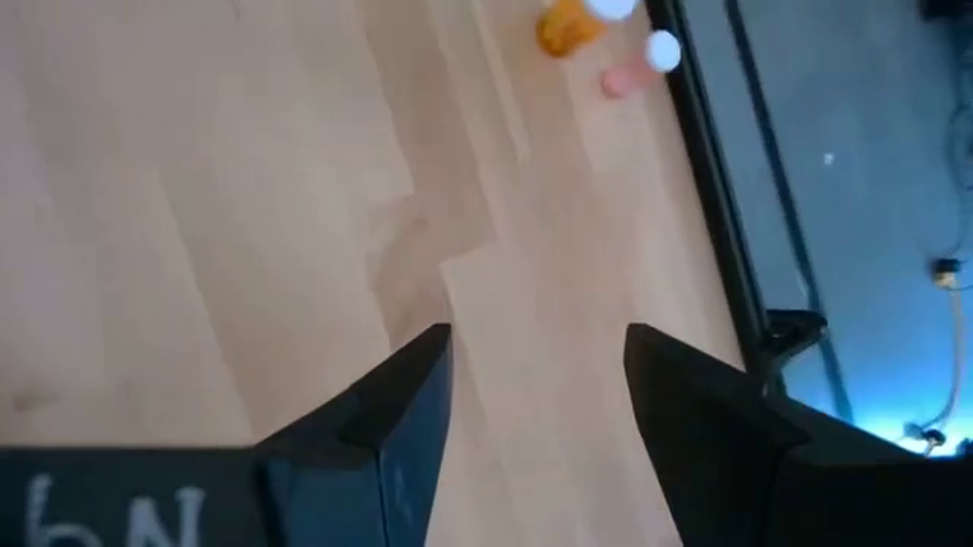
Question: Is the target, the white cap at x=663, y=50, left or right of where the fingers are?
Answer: right

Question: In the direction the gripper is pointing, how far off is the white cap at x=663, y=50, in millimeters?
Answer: 276

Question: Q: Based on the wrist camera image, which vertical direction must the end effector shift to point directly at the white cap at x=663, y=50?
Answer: up

